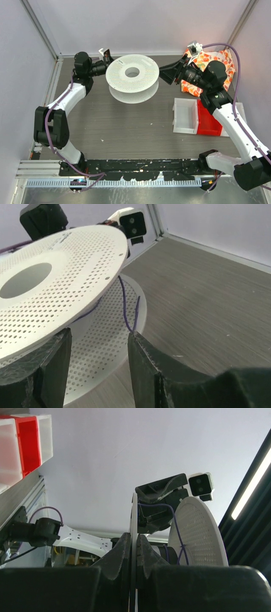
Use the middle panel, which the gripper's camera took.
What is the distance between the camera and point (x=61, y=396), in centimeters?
10.8 centimeters
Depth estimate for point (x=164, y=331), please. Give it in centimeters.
60.4 centimeters
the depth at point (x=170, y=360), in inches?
3.7 inches
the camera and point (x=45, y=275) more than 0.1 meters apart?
yes
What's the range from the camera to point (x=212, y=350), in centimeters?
52.8 centimeters
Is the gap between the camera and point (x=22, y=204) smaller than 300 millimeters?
no
